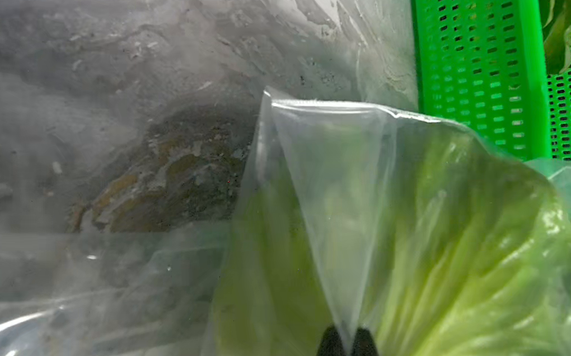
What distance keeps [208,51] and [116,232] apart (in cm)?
7.6

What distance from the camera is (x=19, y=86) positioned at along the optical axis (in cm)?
12.7

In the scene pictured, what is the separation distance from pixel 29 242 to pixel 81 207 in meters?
0.016

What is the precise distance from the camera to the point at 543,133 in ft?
0.676

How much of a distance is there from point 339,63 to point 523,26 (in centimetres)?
11.8

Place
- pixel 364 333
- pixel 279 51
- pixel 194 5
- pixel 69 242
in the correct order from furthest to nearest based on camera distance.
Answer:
1. pixel 279 51
2. pixel 194 5
3. pixel 69 242
4. pixel 364 333

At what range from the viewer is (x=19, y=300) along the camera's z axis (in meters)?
0.129

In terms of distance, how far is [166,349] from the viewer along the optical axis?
0.157 metres

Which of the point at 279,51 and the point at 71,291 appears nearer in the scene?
the point at 71,291

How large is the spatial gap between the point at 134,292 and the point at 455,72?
0.230m

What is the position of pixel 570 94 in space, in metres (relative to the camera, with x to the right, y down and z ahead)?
(0.302, -0.082, 0.345)

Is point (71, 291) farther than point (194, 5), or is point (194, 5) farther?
point (194, 5)

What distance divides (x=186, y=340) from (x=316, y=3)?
0.170 meters

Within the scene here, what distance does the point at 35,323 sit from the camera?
132 mm

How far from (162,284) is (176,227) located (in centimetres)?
2.0

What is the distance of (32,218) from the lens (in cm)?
13.0

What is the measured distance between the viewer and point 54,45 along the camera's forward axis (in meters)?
0.132

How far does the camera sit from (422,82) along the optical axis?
286 millimetres

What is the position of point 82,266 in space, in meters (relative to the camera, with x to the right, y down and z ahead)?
(-0.063, 0.026, 0.139)

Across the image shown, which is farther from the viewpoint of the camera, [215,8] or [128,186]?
[215,8]

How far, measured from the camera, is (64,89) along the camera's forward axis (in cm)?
13.5

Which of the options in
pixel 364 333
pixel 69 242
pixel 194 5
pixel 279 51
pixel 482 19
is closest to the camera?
pixel 364 333

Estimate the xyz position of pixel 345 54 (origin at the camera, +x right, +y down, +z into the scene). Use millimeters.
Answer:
(39, -73, 227)
